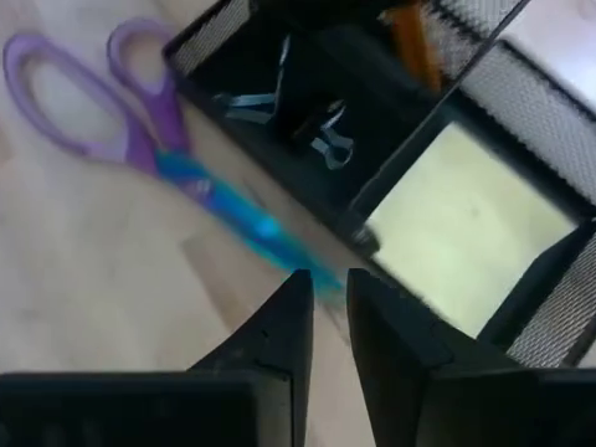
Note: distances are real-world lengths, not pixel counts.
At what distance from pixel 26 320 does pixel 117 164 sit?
84 mm

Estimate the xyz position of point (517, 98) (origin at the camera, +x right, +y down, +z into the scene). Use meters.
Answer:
(0.122, -0.069, 0.222)

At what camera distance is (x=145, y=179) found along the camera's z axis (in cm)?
20.1

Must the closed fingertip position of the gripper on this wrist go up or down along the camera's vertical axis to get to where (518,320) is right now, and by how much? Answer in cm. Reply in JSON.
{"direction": "down", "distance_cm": 3.1}

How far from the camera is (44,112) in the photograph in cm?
20.3

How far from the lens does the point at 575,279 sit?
0.21 meters

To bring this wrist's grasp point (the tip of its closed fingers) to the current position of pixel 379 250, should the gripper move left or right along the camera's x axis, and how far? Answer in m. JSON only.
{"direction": "right", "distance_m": 0.030}

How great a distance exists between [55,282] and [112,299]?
0.092 feet

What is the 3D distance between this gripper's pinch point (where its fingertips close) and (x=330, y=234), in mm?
95

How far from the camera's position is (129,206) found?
0.650ft

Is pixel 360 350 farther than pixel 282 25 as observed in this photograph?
No

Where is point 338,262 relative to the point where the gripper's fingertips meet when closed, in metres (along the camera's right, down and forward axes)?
(0.009, 0.001, 0.092)

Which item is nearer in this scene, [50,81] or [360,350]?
[360,350]

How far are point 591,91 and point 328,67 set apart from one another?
15.2 centimetres

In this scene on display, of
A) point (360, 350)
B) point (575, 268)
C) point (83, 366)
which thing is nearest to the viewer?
point (360, 350)

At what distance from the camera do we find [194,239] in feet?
0.65

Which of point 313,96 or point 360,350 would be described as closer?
point 360,350

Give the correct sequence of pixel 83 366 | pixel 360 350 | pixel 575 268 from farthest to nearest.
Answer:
pixel 575 268 > pixel 83 366 > pixel 360 350

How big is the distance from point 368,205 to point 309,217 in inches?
1.19

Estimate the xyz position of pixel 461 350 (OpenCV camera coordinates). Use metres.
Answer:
(0.026, 0.020, 0.064)

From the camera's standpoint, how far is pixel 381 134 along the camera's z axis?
21.0cm

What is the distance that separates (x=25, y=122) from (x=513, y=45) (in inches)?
10.47

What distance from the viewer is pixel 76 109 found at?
20.4cm

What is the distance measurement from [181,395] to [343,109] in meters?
0.19

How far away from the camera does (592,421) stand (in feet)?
0.12

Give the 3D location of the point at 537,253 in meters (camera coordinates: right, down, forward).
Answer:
(0.125, 0.016, 0.209)

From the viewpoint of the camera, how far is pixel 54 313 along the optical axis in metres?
0.19
